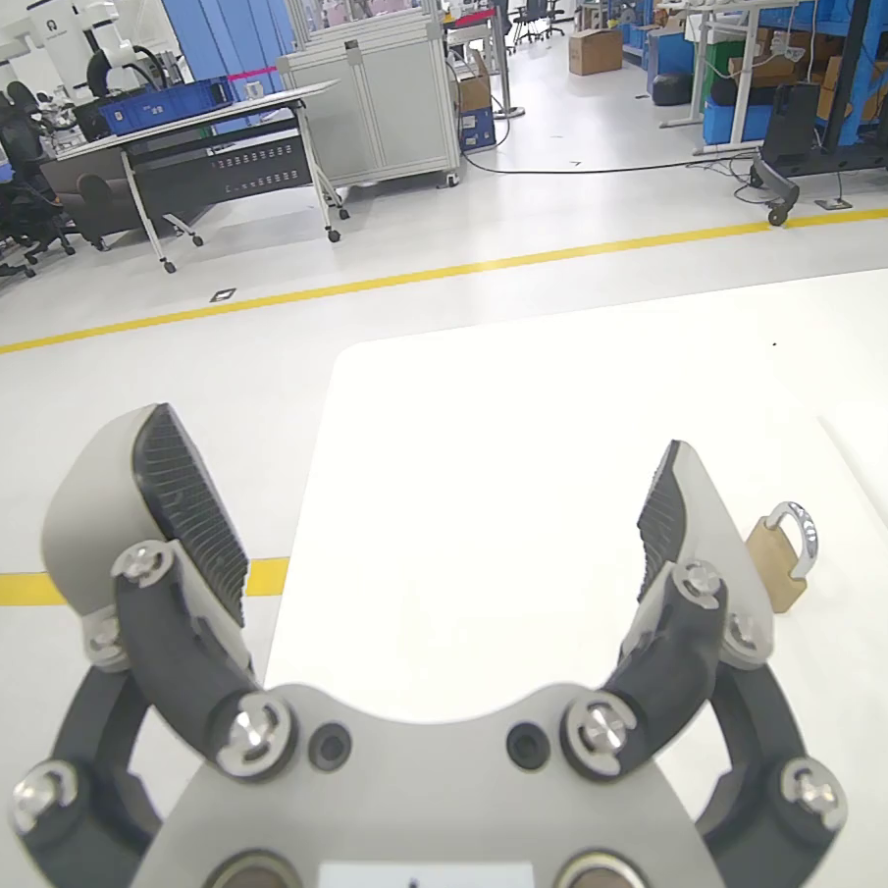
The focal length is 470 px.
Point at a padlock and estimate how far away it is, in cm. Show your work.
Position in the image: (784, 568)
Edge pixels: (771, 513), (804, 591)
Size in the image = √((804 − 771)² + (591 − 513)²) = 85 px
True size ≈ 4.6 cm
Distance = focal length × true size / size in the image = 470 × 4.6 / 85 = 25.4 cm
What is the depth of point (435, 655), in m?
0.280
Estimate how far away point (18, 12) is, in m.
3.864
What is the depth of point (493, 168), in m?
3.098
